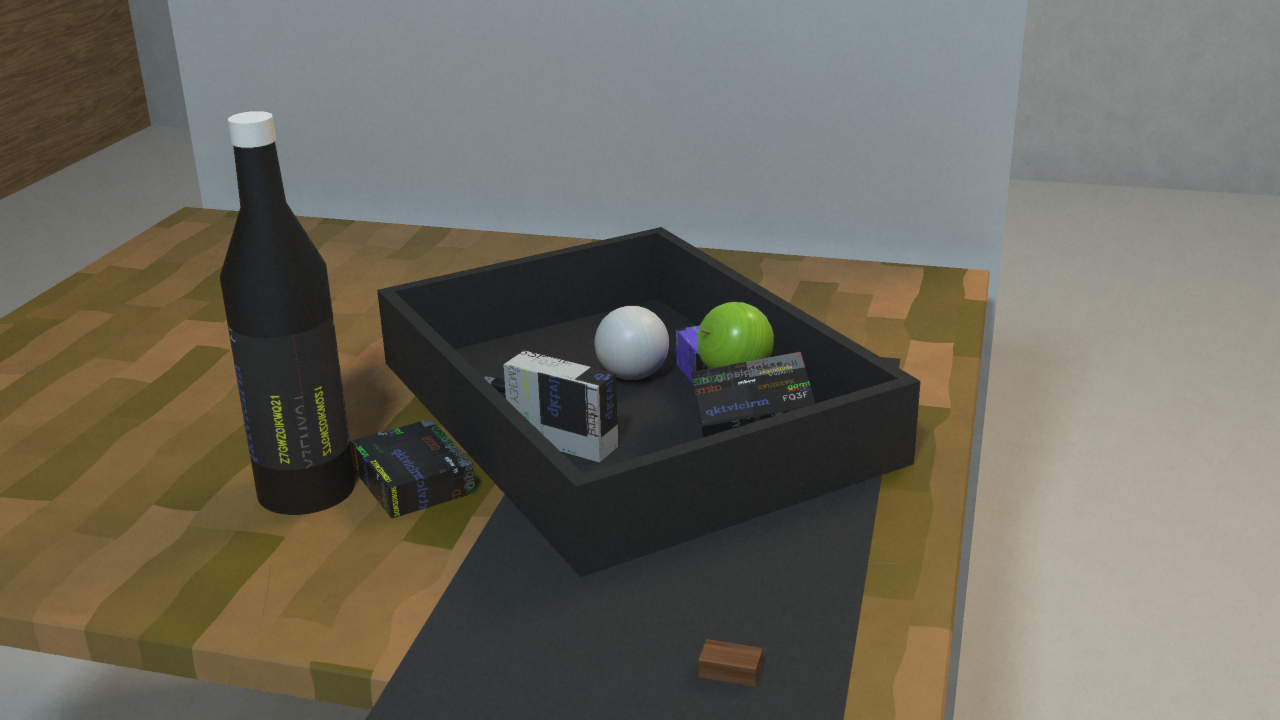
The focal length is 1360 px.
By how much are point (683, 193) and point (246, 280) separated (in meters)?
0.696

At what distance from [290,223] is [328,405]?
141mm

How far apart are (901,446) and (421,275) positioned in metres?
0.612

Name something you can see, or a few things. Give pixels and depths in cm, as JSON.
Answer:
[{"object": "bottle", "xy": [283, 338], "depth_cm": 97.6}]

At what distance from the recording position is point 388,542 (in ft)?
3.295

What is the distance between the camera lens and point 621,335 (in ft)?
3.892

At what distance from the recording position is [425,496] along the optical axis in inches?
40.96

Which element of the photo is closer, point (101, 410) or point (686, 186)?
point (101, 410)

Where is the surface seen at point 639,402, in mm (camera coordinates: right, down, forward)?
(0, 37, 1187)

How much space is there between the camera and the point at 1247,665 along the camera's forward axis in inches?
81.25

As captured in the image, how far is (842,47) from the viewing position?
56.67 inches

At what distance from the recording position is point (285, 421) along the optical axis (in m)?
1.005

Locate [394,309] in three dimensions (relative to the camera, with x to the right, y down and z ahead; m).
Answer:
(-0.218, -0.045, 1.207)

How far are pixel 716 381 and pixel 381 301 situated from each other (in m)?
0.344

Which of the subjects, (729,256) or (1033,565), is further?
(1033,565)

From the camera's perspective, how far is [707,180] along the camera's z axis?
5.067ft

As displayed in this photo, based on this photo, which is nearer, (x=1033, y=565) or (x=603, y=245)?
(x=603, y=245)

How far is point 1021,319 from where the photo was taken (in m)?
3.201
